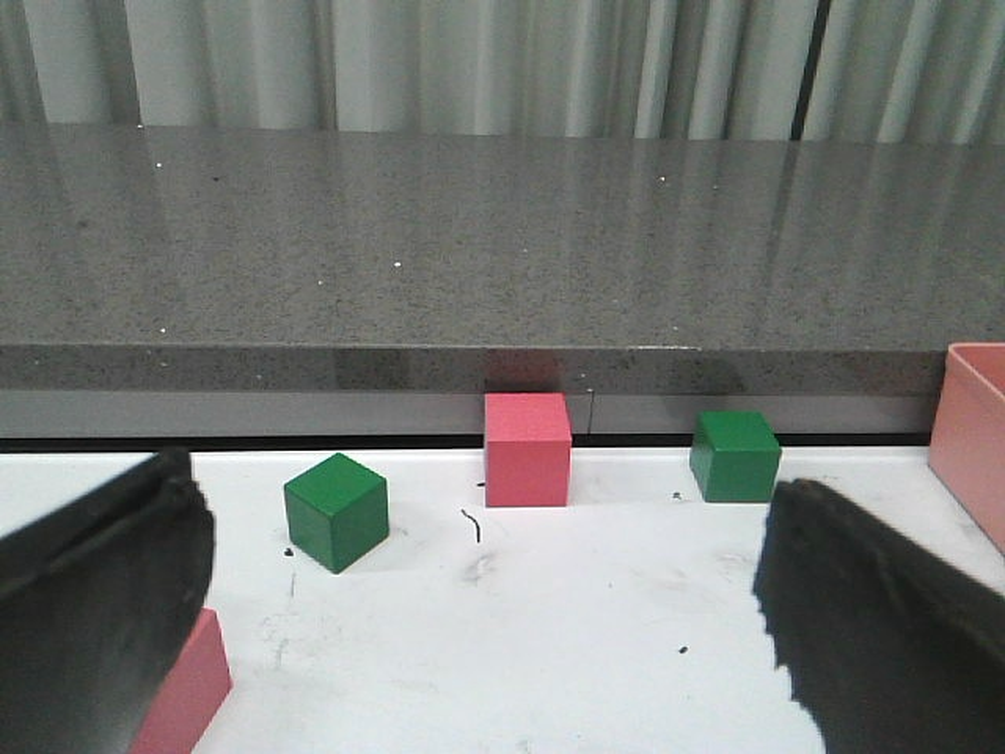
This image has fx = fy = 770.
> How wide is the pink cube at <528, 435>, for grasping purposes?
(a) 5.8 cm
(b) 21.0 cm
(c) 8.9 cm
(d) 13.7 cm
a
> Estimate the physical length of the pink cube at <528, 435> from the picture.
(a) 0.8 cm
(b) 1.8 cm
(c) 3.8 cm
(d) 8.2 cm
d
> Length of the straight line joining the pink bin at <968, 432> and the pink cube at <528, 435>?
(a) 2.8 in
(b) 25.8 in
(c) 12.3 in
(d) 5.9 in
c
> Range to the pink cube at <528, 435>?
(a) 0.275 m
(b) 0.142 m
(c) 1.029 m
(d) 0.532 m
d
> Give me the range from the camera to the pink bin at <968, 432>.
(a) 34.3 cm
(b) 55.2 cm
b
